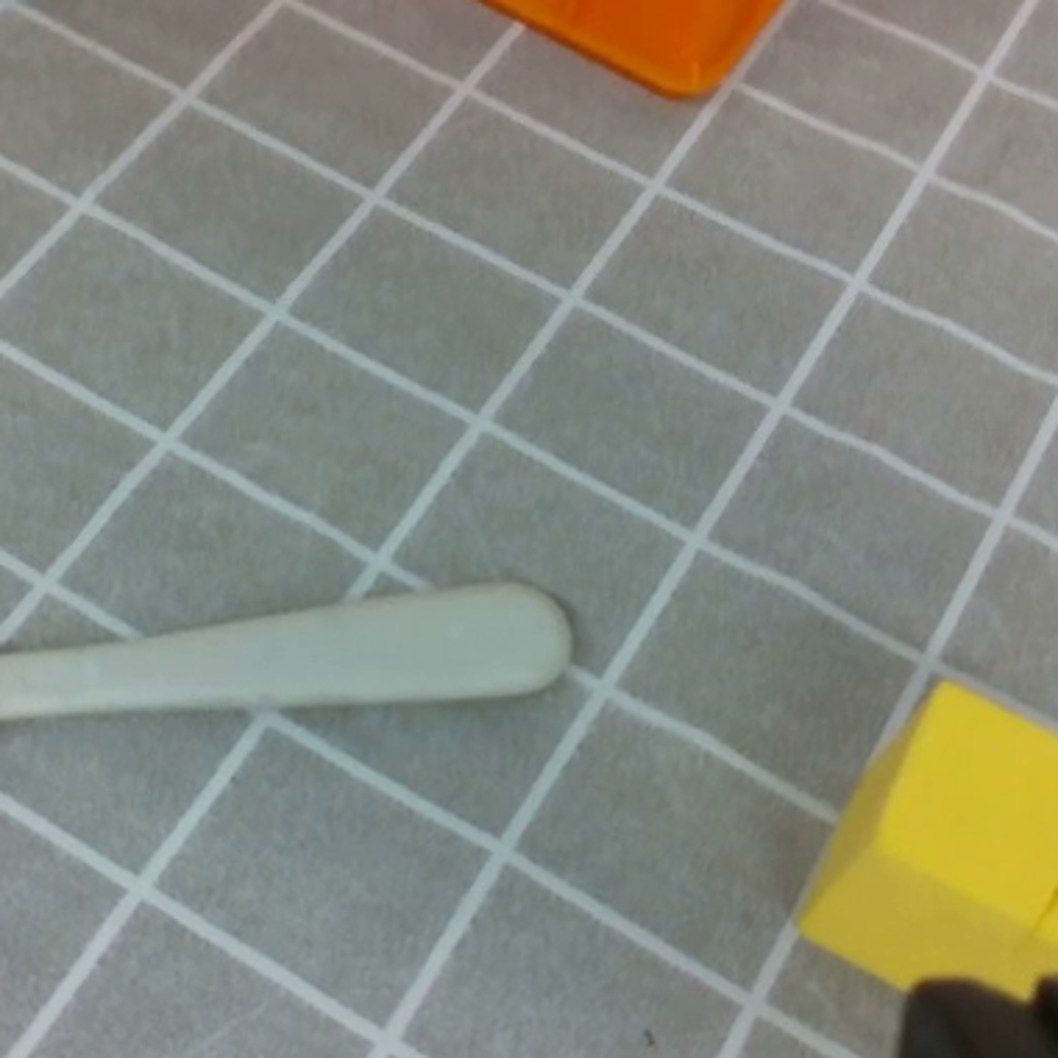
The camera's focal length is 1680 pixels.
Should the yellow cube located at column 981, row 836 be slid right or left to be centred horizontally, assuming the camera doesn't move?
Left.
Camera directions only: what left/right, up/down and forward/back move takes the handle located at column 494, row 641 to the yellow cube located at column 981, row 836? Use centimeters.
Right: 7.0 centimeters, then down: 3.0 centimeters, then back: 4.1 centimeters.
Is the handle too wide to grasp if the fingers open to 3 centimeters?
No.
